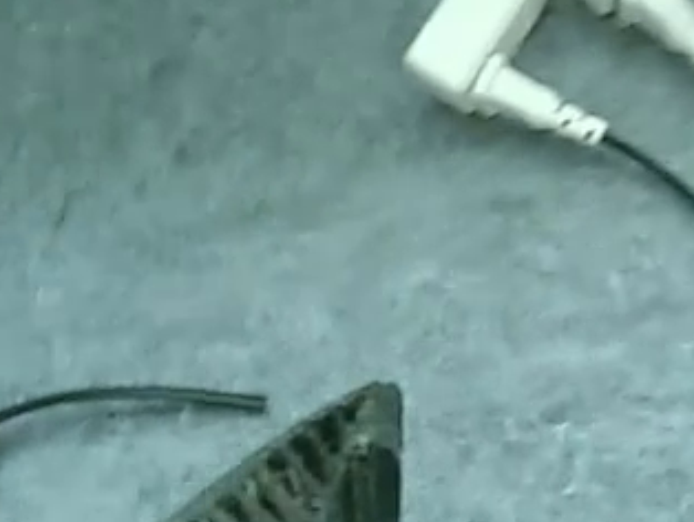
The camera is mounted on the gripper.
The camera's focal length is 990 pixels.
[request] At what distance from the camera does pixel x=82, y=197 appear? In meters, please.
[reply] 0.355 m
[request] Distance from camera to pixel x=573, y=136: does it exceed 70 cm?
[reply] nope
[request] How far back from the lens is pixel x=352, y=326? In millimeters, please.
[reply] 316 mm
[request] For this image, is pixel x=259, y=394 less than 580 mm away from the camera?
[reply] yep
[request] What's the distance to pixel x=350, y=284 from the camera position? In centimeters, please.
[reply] 31.7 cm
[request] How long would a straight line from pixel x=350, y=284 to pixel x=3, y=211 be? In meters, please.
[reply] 0.132 m
